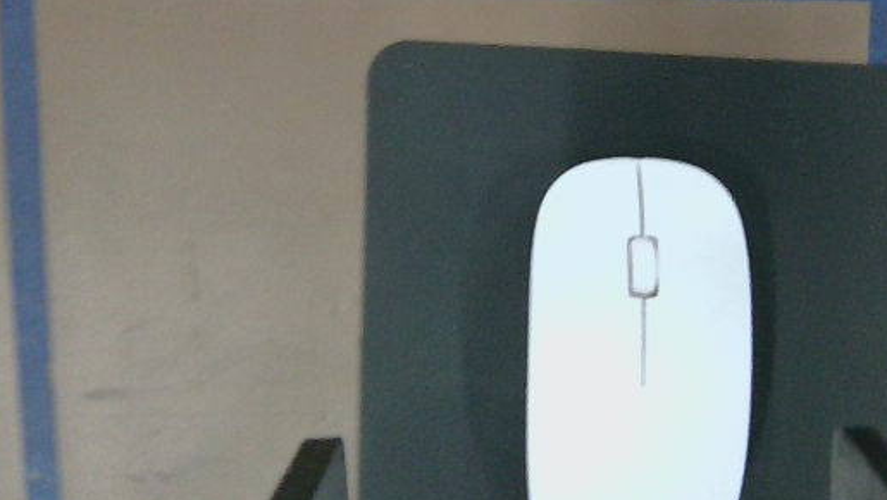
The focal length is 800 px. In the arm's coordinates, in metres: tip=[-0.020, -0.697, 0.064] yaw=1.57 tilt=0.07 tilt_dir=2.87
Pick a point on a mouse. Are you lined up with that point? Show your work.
Mouse: at (638, 347)
Spot straight below the gripper: (571, 391)
Error right in the image ≈ 0.017 m
Error up in the image ≈ 0.011 m
Image right, in the arm's axes = (cos(yaw), sin(yaw)) = (cos(1.57), sin(1.57)) = (0.001, 1.000)
Image up, in the arm's axes = (-sin(yaw), cos(yaw)) = (-1.000, 0.001)
Move = error right × image right + error up × image up = 0.017 × (0.001, 1.000) + 0.011 × (-1.000, 0.001) = (-0.011, 0.017) m
Goal = tip + move = (-0.020, -0.697) + (-0.011, 0.017) = (-0.031, -0.680) m
Distance to move = √((-0.011)² + 0.017²) = 0.02025 m
Lined up (within 0.02 m)? 0.02025 ≥ 0.02, so no
